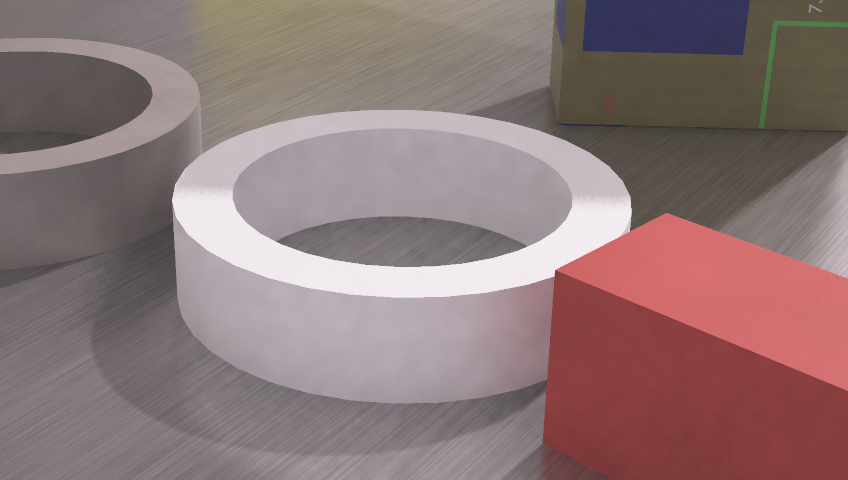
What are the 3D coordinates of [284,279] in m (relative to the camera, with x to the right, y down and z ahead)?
(-0.027, 0.008, 0.287)

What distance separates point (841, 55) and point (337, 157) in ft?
0.519

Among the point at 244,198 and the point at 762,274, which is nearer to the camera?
the point at 762,274

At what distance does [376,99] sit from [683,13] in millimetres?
97

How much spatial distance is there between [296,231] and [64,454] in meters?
0.105

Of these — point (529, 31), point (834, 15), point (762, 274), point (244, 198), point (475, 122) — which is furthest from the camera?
point (529, 31)

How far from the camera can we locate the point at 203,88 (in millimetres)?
453

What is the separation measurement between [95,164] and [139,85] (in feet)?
0.198

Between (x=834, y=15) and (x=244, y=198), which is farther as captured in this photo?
(x=834, y=15)

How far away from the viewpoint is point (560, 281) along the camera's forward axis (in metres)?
0.264

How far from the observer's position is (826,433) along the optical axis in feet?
0.768

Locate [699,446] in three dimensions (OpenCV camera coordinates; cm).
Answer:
(4.8, 3.6, 25.3)

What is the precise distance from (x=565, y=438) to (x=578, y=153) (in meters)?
0.095

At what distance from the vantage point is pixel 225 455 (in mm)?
274

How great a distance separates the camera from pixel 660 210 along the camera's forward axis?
37.9 cm

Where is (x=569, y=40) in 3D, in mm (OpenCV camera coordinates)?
(42, -57, 420)

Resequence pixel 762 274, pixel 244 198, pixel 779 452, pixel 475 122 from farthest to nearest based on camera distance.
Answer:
pixel 475 122
pixel 244 198
pixel 762 274
pixel 779 452

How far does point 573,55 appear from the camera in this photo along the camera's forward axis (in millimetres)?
422

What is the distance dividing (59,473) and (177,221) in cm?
6.5

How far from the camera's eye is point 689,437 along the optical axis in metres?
0.254

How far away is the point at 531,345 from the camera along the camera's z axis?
0.295 meters

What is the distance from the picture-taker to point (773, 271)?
0.872 ft

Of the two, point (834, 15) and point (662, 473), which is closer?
point (662, 473)
